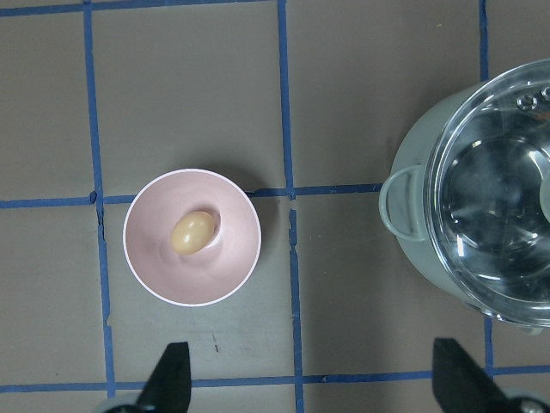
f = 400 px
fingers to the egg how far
Roughly 0.317 m
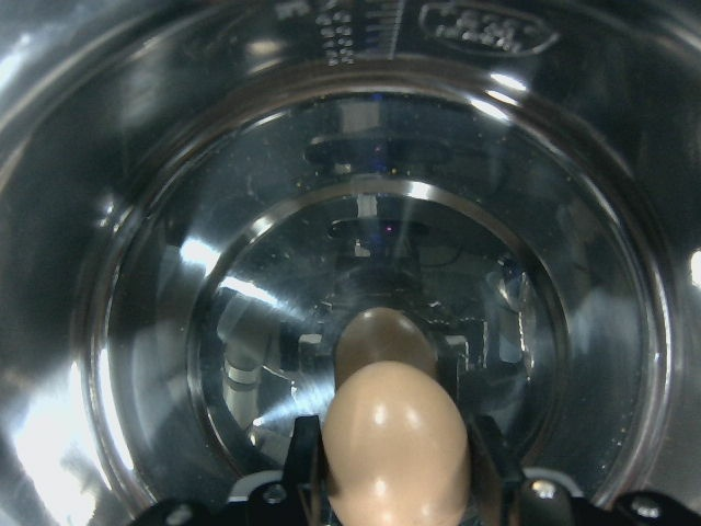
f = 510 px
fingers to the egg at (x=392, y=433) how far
Roughly 0.040 m
